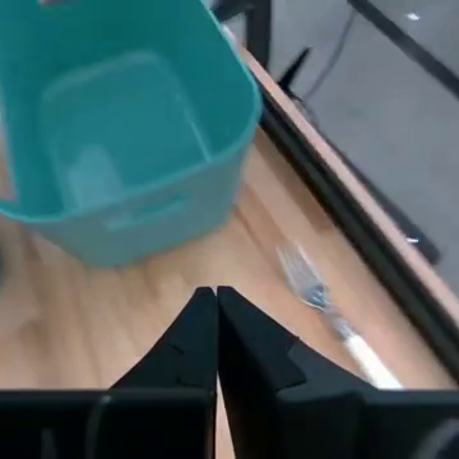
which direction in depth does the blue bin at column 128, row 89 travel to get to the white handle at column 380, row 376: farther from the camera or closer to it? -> closer
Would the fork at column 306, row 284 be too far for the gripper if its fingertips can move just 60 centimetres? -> no
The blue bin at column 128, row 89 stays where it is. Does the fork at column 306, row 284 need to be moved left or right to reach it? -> left
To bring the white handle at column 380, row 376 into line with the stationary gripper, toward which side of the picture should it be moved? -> left
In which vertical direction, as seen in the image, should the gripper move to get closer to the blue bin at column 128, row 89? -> up
